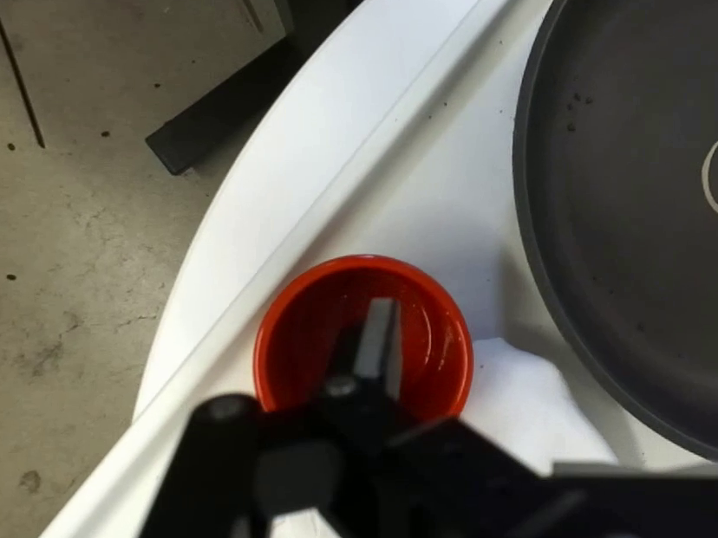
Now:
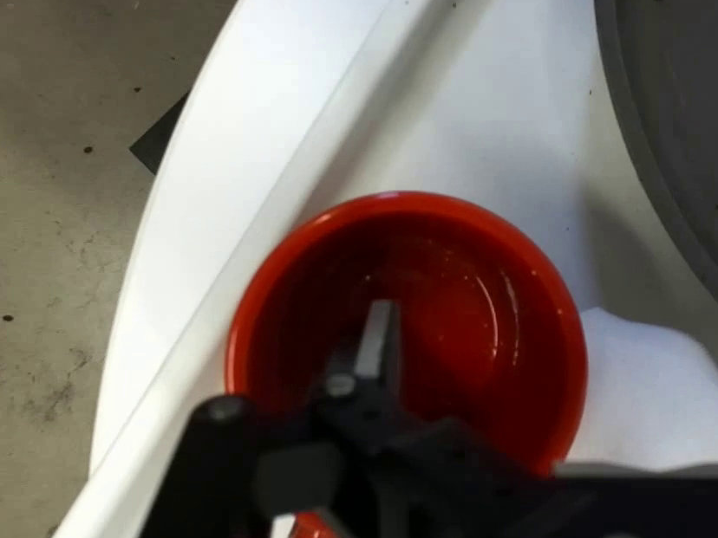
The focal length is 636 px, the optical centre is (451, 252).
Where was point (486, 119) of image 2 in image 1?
[442, 198]
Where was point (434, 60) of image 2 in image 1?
[411, 153]
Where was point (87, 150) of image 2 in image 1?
[104, 134]
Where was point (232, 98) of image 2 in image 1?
[268, 161]
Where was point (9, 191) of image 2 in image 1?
[28, 162]
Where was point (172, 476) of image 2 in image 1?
on the gripper
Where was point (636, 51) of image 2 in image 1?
[549, 166]
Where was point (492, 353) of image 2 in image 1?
[425, 359]
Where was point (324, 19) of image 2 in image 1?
[339, 115]
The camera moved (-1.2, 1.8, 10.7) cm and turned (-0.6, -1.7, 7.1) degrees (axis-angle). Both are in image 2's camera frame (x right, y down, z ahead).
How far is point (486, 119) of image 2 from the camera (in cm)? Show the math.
Match in image 1: (442, 198)
Lens distortion: small
With the camera's turn undone = (442, 198) rotated by (0.6, 1.7, -7.1) degrees = (454, 192)
Shift in y = 192 - 119 = 73 px
Pixels from centre = 192 - 252 = -60 px
Depth = (focal length * move down - pixels from centre * move ahead) / shift = (636 * 1.8 - (-60) * 10.7) / 73 = (1144.8 - (-642)) / 73 = 1786.8 / 73 = 24.5 cm
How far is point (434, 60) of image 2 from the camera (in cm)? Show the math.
Match in image 1: (411, 153)
Lens distortion: small
With the camera's turn undone = (411, 153) rotated by (0.6, 1.7, -7.1) degrees = (417, 151)
Shift in y = 151 - 60 = 91 px
Pixels from centre = 151 - 252 = -101 px
Depth = (focal length * move down - pixels from centre * move ahead) / shift = (636 * 1.8 - (-101) * 10.7) / 91 = (1144.8 - (-1080.7)) / 91 = 2225.5 / 91 = 24.5 cm
